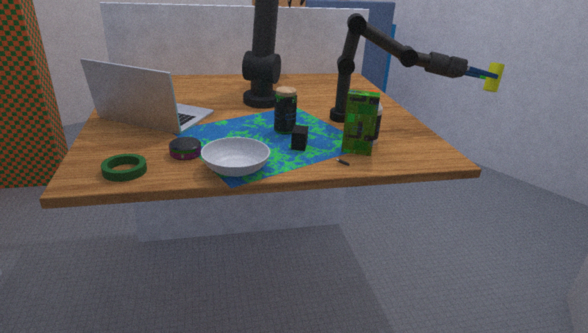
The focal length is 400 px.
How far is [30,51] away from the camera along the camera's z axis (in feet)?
7.269

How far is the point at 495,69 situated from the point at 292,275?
1275 mm

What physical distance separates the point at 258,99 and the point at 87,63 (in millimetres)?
547

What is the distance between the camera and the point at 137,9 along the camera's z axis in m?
1.633

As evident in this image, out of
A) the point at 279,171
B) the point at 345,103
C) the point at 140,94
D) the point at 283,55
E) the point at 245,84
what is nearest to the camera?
the point at 279,171

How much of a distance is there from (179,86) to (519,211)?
7.296 ft

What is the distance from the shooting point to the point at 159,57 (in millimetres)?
1738

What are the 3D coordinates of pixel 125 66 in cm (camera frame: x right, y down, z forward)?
(-48.0, -28.3, 115.1)

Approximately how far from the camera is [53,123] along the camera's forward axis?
97.24 inches

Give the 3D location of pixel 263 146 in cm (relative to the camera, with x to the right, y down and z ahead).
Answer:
(-8.2, -5.3, 108.2)

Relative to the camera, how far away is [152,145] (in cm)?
115.6

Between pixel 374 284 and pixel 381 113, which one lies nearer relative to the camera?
pixel 381 113

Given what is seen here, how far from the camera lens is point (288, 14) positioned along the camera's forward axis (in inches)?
69.48

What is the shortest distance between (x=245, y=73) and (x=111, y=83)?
441 mm

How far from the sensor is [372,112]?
110.2 centimetres

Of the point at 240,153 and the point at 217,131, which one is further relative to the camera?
the point at 217,131

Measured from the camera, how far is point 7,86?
2.273 meters
